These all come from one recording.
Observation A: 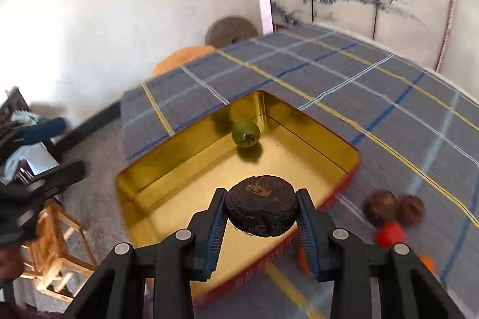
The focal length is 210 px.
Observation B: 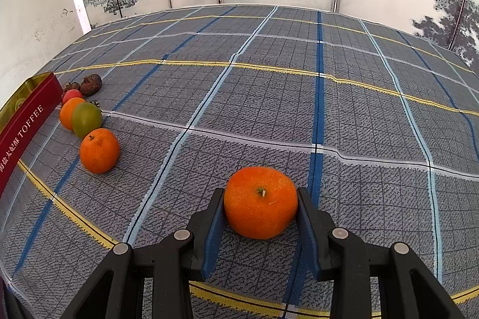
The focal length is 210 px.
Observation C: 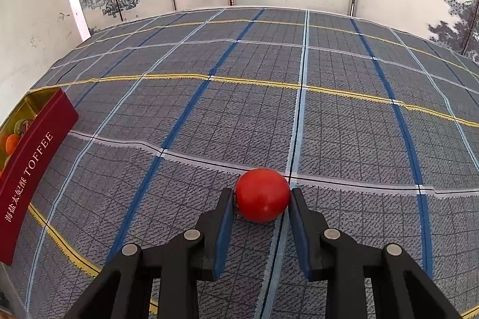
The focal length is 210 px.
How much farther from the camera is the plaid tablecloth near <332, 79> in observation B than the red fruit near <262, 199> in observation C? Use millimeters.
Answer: 113 mm
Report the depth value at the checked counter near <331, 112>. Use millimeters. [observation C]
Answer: 185 mm
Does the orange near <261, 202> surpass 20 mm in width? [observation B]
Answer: yep
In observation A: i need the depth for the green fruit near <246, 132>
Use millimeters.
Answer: 261 mm
